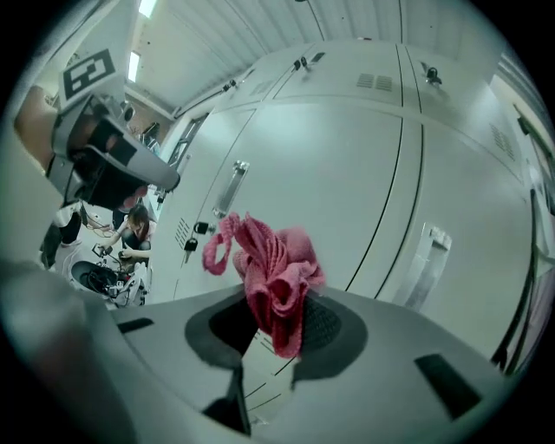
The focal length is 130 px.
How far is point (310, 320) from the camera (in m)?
0.080
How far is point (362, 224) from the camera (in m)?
0.125
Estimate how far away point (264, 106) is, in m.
0.242
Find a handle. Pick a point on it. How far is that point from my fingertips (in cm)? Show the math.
Where the fingertips would meet: at (268, 282), depth: about 10.7 cm
Handle: at (220, 210), depth: about 22.7 cm
Forward = object depth - fingertip depth = 22.7 - 10.7 = 12.0 cm
Right of the fingertips: about -9.6 cm
Down from the fingertips: about -7.1 cm
Total distance = sqrt(forward^2 + right^2 + down^2) = sqrt(12.0^2 + (-9.6)^2 + (-7.1)^2) = 16.9 cm
